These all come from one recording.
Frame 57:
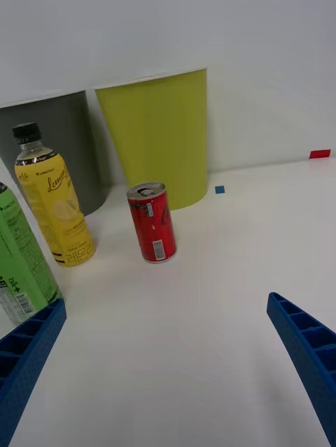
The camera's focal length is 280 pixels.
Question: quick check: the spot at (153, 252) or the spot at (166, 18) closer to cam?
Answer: The spot at (153, 252)

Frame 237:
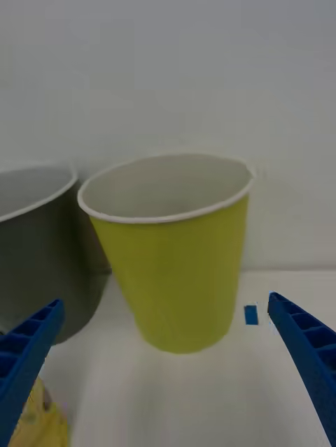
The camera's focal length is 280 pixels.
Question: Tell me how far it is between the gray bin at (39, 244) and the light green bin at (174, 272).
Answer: 6.6 in

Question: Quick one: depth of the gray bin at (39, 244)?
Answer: 12.9 in

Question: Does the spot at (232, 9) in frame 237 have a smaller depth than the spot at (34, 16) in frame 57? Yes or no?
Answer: Yes

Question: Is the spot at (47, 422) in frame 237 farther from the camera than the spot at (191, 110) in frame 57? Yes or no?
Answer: No

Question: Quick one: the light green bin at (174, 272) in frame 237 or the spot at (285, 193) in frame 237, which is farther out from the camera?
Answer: The spot at (285, 193) in frame 237

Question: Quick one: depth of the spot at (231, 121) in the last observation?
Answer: 14.9 in

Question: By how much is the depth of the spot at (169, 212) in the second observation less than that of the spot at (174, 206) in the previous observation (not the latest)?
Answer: 3.1 in

